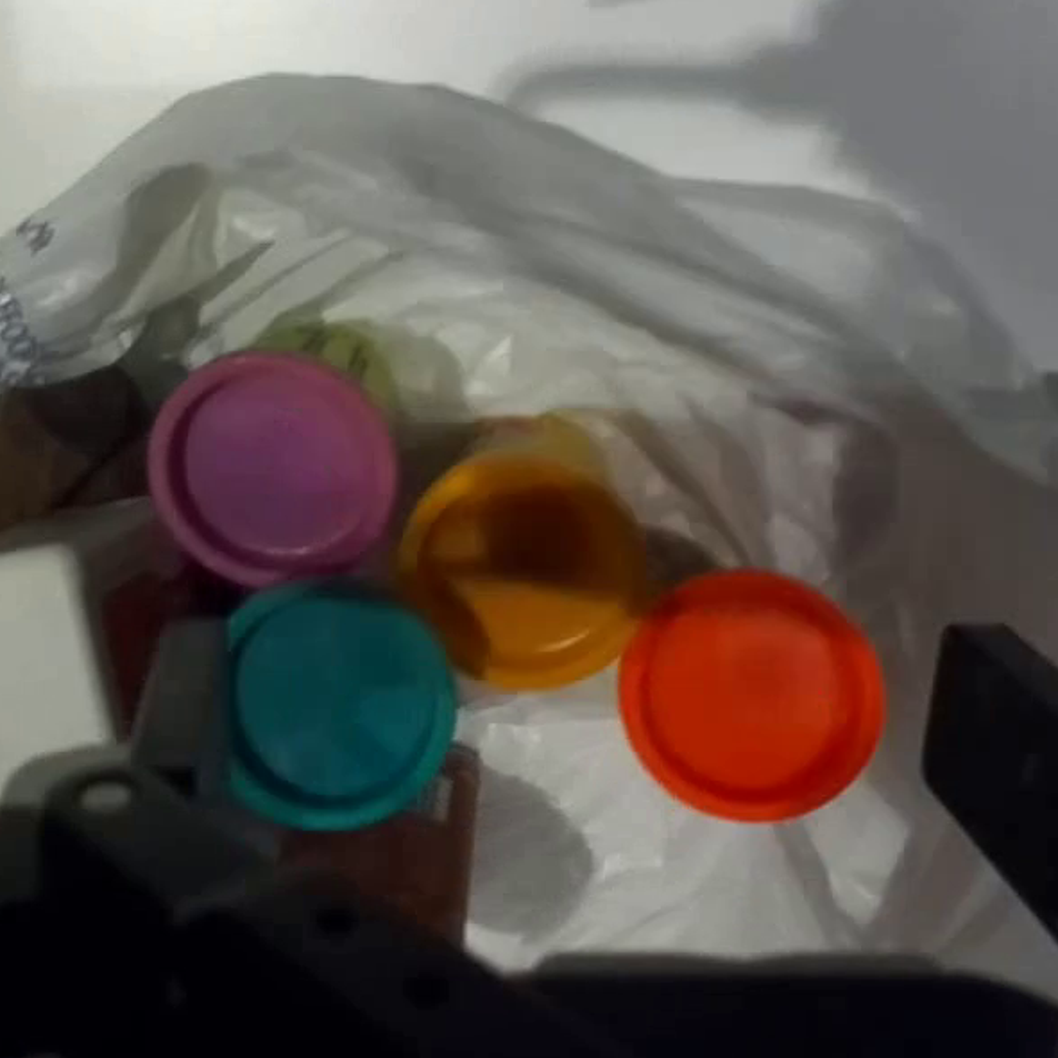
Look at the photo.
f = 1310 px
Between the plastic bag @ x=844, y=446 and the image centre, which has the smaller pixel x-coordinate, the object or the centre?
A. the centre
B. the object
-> A
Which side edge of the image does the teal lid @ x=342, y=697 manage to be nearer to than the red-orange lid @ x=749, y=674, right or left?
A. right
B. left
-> B
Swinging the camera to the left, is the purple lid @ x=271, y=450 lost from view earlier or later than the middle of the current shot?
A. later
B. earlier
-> A
